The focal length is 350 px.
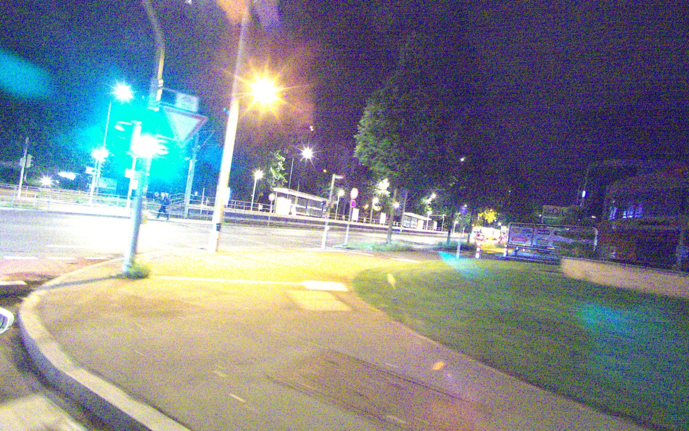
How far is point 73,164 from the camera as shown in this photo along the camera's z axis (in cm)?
4131

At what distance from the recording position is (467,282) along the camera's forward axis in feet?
24.5

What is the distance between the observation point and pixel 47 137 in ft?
131

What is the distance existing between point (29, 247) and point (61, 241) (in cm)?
172

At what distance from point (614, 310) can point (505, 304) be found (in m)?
1.49

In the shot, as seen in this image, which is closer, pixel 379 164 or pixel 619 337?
pixel 619 337

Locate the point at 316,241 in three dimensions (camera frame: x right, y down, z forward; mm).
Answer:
(-1968, 1074, 23760)

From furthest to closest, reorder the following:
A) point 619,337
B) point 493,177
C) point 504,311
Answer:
point 493,177
point 504,311
point 619,337

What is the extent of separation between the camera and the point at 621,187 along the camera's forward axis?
48998mm

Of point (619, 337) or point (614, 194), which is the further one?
point (614, 194)

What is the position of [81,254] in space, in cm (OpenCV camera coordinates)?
(-684, 72, 917)

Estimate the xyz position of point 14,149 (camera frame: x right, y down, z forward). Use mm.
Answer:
(-36724, -8050, 39199)

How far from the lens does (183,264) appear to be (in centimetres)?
871

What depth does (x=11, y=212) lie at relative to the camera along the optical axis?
15643 mm

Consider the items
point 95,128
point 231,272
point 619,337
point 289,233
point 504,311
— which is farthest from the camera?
point 95,128

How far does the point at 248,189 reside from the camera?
57289 millimetres

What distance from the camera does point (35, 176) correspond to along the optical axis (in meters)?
46.1

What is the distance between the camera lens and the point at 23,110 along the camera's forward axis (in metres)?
38.3

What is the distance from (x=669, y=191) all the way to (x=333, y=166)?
5091cm

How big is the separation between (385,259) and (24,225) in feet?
44.5

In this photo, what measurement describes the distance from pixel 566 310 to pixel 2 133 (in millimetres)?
52024

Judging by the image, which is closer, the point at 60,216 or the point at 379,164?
the point at 60,216

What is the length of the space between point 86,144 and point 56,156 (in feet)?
11.1
